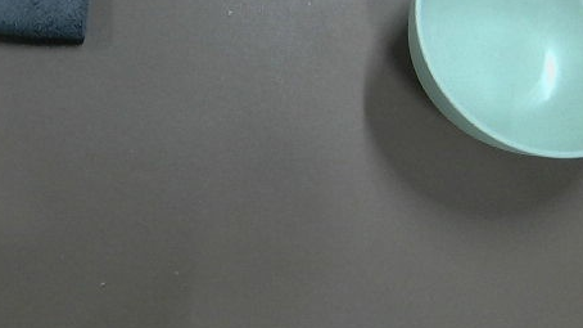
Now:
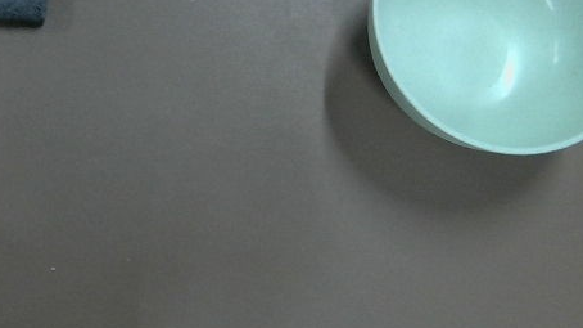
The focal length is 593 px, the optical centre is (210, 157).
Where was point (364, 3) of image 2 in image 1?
[401, 11]
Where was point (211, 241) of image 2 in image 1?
[257, 251]
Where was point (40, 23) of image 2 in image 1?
[81, 41]
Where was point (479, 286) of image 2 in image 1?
[526, 289]
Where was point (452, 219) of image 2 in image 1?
[496, 223]
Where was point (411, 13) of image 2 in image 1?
[448, 20]
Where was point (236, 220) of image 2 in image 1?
[282, 230]
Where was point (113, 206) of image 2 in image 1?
[159, 220]
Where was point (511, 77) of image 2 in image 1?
[550, 80]
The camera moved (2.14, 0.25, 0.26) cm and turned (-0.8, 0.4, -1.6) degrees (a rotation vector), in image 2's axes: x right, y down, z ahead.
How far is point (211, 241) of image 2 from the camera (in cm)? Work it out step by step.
In image 1: (257, 251)
Lens distortion: small
With the camera's turn undone = (257, 251) rotated by (0.8, -0.4, 1.6) degrees = (250, 244)
Parallax in x = 250 - 211 = 39 px
Pixels from centre = 250 - 210 = 40 px
Depth = (focal length * move right - pixels from centre * move ahead) / parallax = (593 * 2.14 - 40 * 0.26) / 39 = (1269.02 - 10.4) / 39 = 1258.62 / 39 = 32.3 cm
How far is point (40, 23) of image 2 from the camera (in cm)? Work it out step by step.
In image 1: (81, 41)
Lens distortion: small
With the camera's turn undone = (81, 41) rotated by (0.8, -0.4, 1.6) degrees = (80, 29)
Parallax in x = 80 - 40 = 40 px
Pixels from centre = 80 - 210 = -130 px
Depth = (focal length * move right - pixels from centre * move ahead) / parallax = (593 * 2.14 - (-130) * 0.26) / 40 = (1269.02 - (-33.8)) / 40 = 1302.82 / 40 = 32.6 cm
